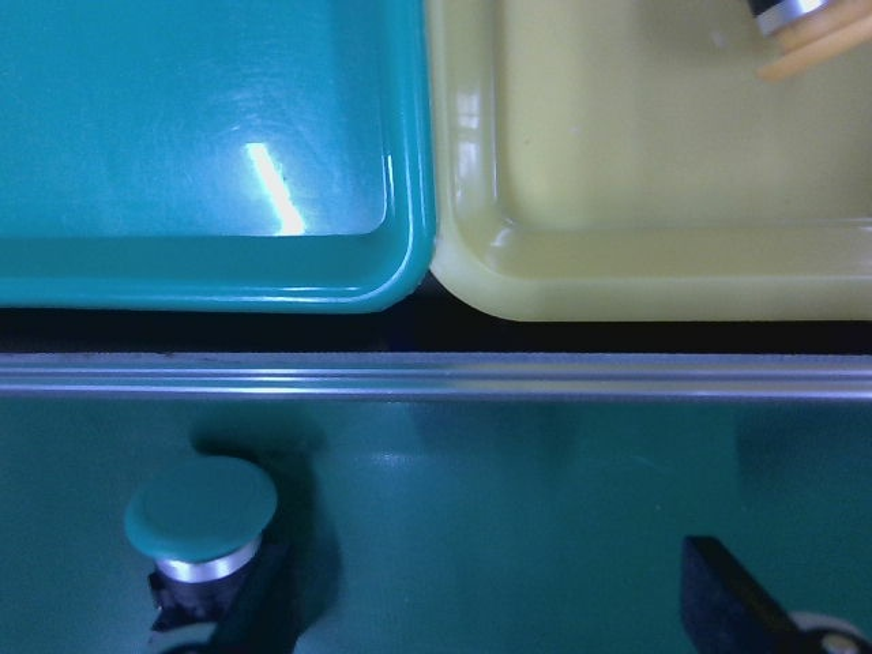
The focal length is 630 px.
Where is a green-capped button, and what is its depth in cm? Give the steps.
Location: (210, 504)
Opposite edges: (133, 544), (269, 476)
Size in the image = sqrt((269 - 133)^2 + (544 - 476)^2) = 152 px
Real size: about 4.2 cm
Depth = focal length * real size / size in the image = 630 * 4.2 / 152 = 17.4 cm
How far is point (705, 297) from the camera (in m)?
0.19
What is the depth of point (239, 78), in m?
0.21
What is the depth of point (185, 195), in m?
0.23
